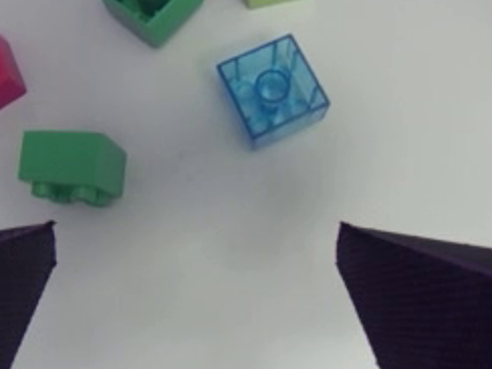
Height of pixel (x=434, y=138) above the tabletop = 0.0 centimeters
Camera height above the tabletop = 17.9 centimeters
